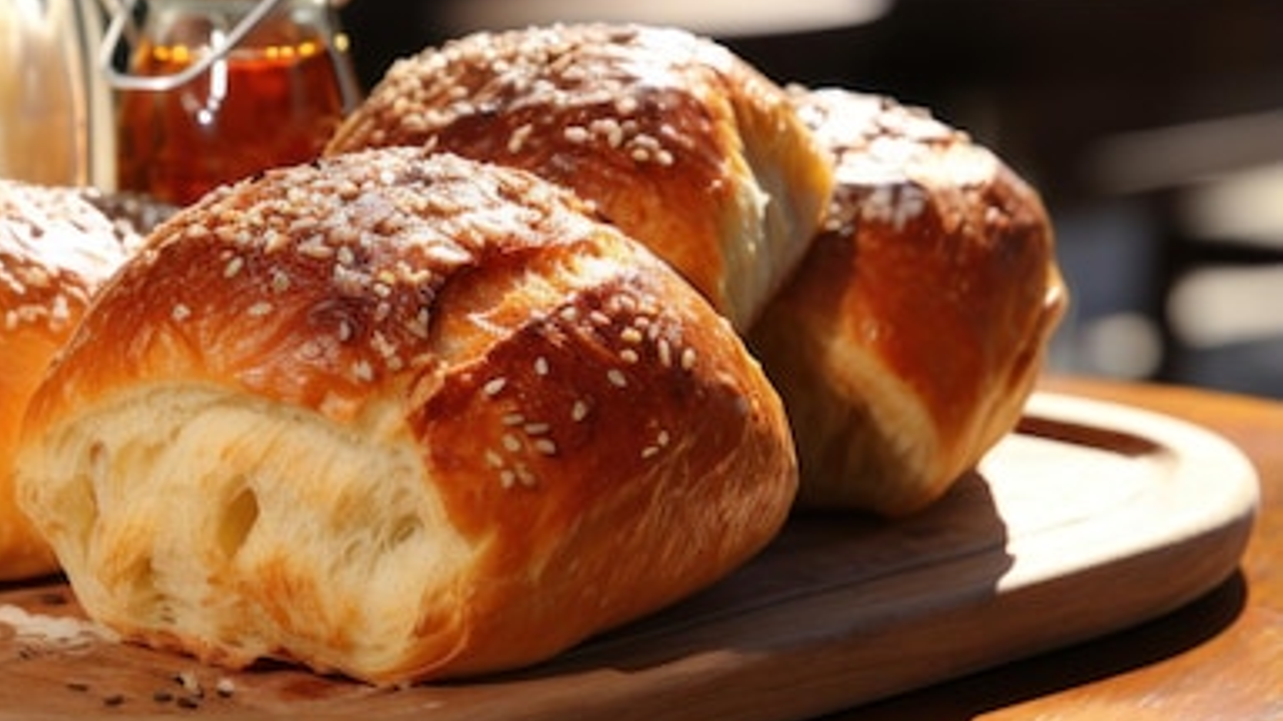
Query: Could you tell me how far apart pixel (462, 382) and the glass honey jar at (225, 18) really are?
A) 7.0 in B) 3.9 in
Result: A
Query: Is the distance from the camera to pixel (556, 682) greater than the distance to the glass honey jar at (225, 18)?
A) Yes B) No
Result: B
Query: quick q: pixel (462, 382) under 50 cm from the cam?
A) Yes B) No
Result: B
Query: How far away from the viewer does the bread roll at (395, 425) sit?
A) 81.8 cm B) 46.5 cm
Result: A
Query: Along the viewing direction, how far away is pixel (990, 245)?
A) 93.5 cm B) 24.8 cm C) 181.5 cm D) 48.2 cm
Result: A
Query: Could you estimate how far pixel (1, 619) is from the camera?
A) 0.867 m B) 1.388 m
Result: A
